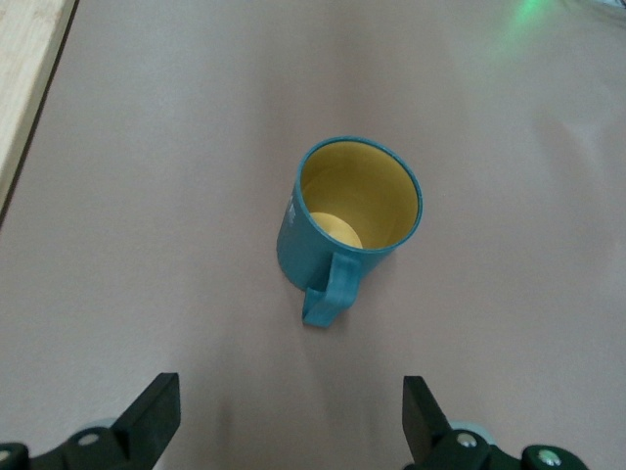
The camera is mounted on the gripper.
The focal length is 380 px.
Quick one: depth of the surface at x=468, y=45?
50.7 centimetres.
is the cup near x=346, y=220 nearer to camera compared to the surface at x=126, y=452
No.
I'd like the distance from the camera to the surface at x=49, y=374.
22.9 centimetres.
